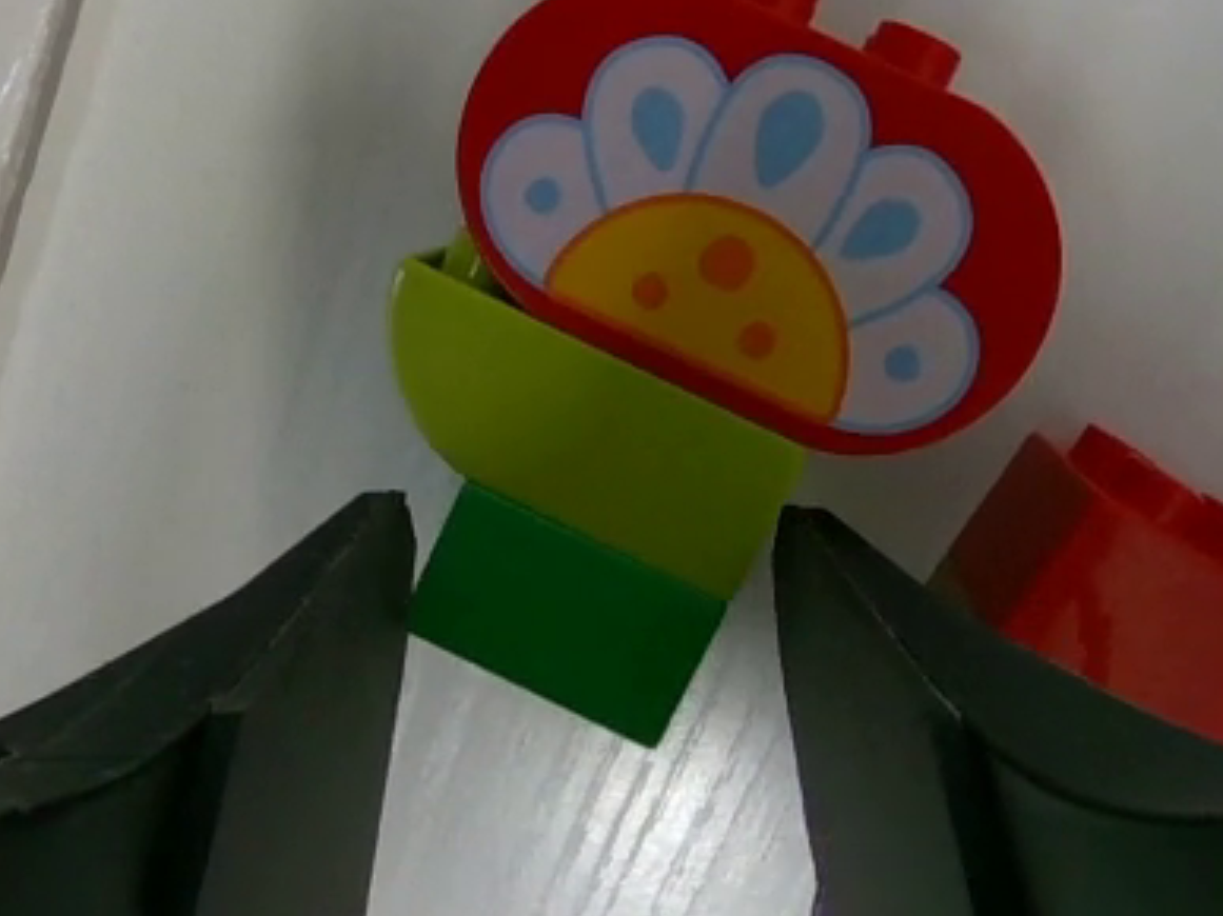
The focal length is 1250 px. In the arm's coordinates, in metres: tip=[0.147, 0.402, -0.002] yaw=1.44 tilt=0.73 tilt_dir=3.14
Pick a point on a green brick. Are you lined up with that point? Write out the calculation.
Green brick: pixel (523, 598)
Spot straight below the gripper: (581, 543)
Offset right in the image ~ -0.005 m
Offset up in the image ~ -0.002 m
Image right, in the arm's axes = (cos(yaw), sin(yaw)) = (cos(1.44), sin(1.44)) = (0.130, 0.991)
Image up, in the arm's axes = (-sin(yaw), cos(yaw)) = (-0.991, 0.130)
Move = offset right * image right + offset up * image up = -0.005 * (0.130, 0.991) + (-0.002) * (-0.991, 0.130) = (0.001, -0.005) m
Goal = tip + move = (0.147, 0.402) + (0.001, -0.005) = (0.148, 0.397) m
Length of the move = sqrt(0.001**2 + (-0.005)**2) = 0.005 m
Lined up (within 0.02 m)? 0.005 < 0.02, so yes
